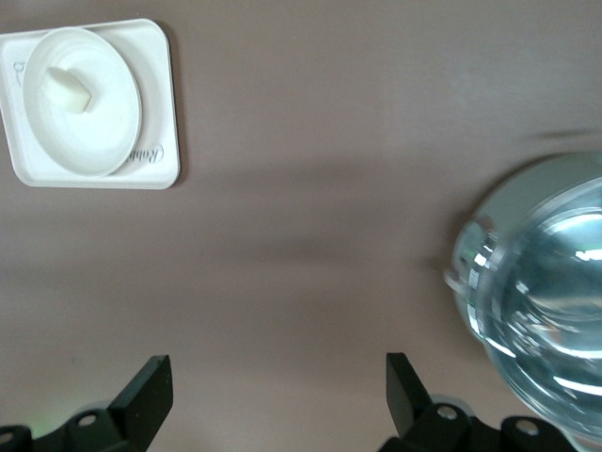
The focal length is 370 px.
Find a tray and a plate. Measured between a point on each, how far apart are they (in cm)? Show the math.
Tray: at (158, 103), depth ≈ 49.5 cm
Plate: at (99, 137), depth ≈ 53.5 cm
Offset across the image ≈ 11.1 cm
Depth offset = 53.5 - 49.5 = 4.0 cm
Distance = √(offset across the image² + depth offset²) = √(11.1² + 4.0²) = 11.8 cm
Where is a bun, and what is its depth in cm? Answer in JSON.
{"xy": [69, 89], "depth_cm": 49.1}
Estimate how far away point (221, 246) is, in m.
0.527
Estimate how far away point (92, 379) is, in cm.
67.4
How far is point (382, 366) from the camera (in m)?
0.503
